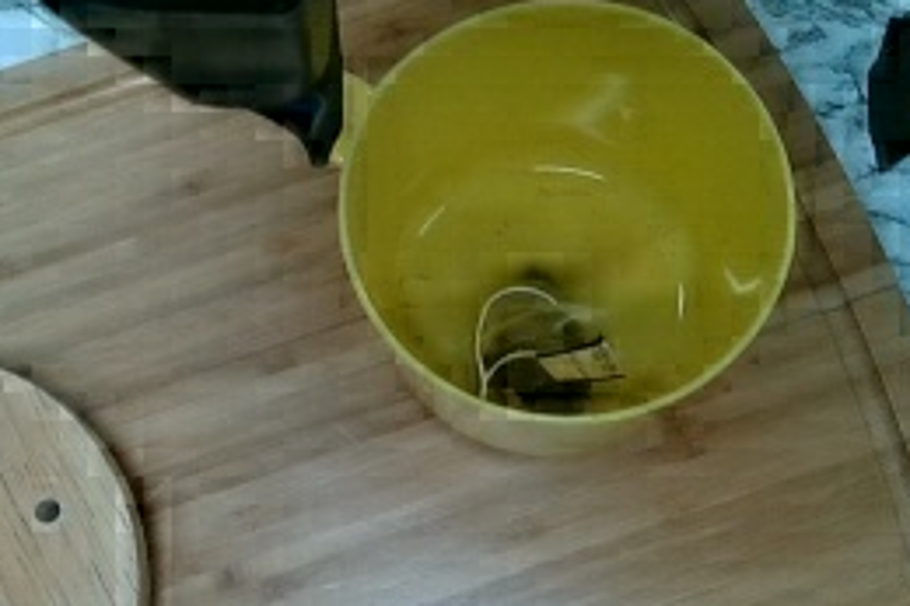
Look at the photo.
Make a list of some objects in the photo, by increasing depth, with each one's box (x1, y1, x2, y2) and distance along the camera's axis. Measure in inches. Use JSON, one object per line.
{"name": "yellow plastic cup", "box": [340, 0, 794, 455], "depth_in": 12.4}
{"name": "tea bag", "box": [476, 284, 623, 413], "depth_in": 12.5}

